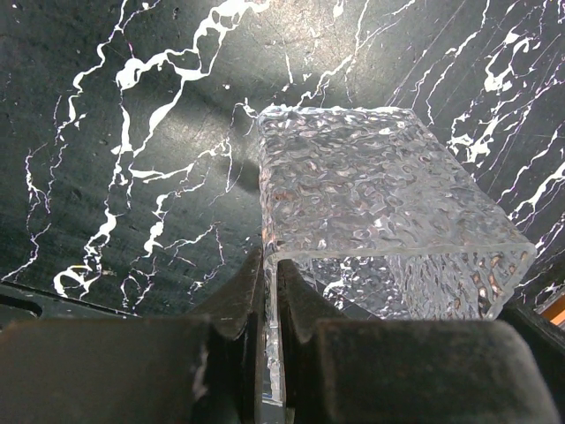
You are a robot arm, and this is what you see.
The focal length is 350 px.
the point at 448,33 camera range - 22.8 centimetres
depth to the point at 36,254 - 25.1 centimetres
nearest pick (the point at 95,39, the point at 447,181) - the point at 447,181
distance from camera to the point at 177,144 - 23.1 centimetres
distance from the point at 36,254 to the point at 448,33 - 32.8 centimetres
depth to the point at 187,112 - 22.2 centimetres
